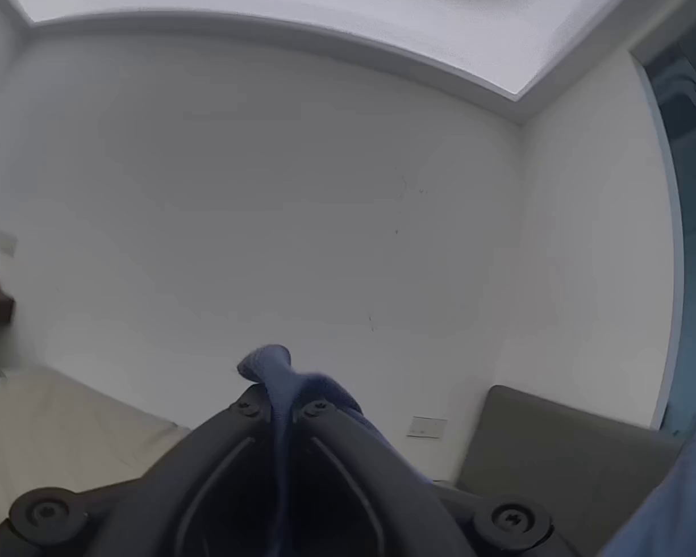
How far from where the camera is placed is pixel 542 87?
125.0 centimetres

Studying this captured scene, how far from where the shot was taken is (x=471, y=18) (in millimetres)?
1125

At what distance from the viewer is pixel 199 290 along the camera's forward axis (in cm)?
117.3

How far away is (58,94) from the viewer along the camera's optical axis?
105.4 centimetres

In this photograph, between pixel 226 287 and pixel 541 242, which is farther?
pixel 541 242

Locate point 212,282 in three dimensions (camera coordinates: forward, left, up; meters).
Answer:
(1.187, 0.525, -0.020)

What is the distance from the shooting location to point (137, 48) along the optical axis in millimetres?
1171

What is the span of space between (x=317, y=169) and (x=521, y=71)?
1221mm

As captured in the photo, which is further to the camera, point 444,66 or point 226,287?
point 444,66

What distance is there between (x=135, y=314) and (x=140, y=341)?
0.115 metres

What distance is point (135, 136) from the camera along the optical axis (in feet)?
3.775

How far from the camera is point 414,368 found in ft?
4.367

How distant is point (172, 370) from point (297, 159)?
102.4 centimetres

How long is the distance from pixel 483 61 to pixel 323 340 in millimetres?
1572

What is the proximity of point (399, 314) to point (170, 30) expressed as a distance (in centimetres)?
187.1

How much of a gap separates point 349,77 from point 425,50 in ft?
1.363

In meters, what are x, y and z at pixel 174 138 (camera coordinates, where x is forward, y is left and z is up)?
(1.190, 0.753, 0.618)

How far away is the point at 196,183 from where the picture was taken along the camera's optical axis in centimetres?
119.9

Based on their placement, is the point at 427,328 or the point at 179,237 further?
the point at 427,328

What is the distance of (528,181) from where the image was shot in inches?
58.87

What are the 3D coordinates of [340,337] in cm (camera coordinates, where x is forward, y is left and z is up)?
(127.5, 2.8, -23.3)
